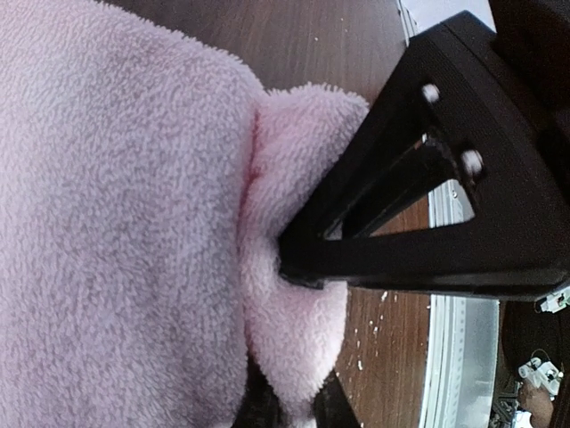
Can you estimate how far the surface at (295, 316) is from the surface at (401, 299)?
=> Estimated: 13.6 centimeters.
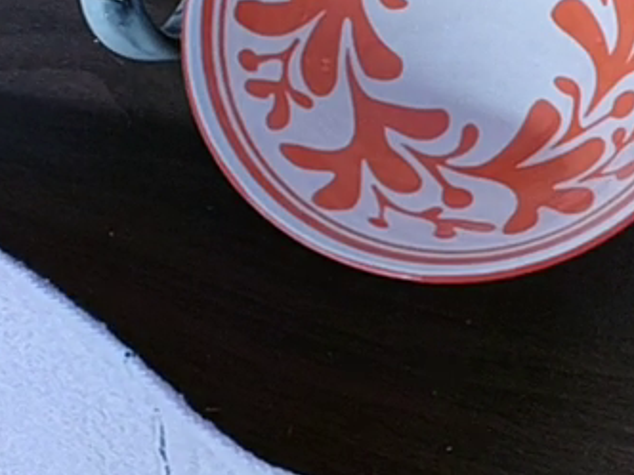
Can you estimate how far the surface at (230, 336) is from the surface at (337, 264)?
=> Estimated: 4.0 centimeters.
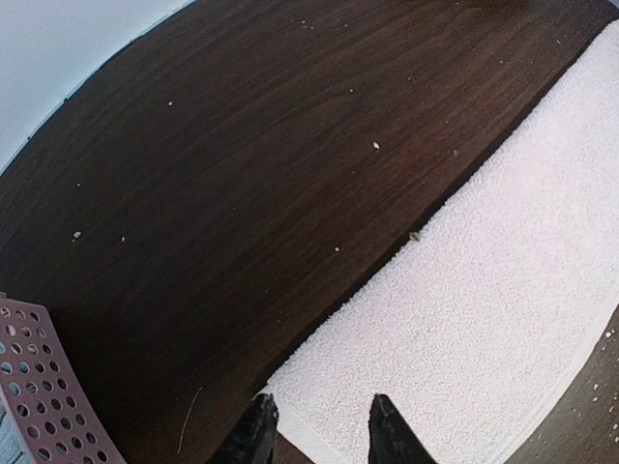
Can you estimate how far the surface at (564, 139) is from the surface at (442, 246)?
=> Estimated: 15.5 centimeters.
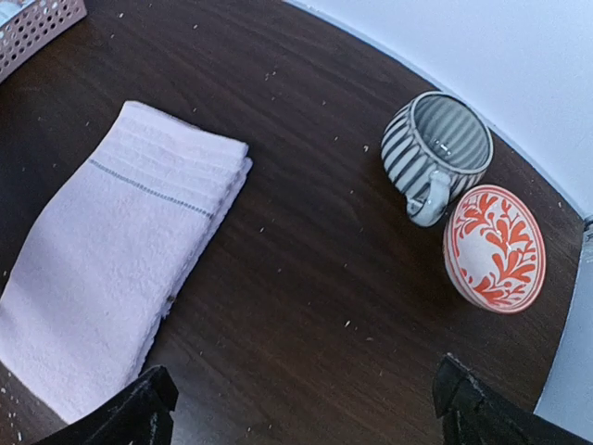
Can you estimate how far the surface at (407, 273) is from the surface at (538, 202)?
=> Estimated: 23.2 centimeters.
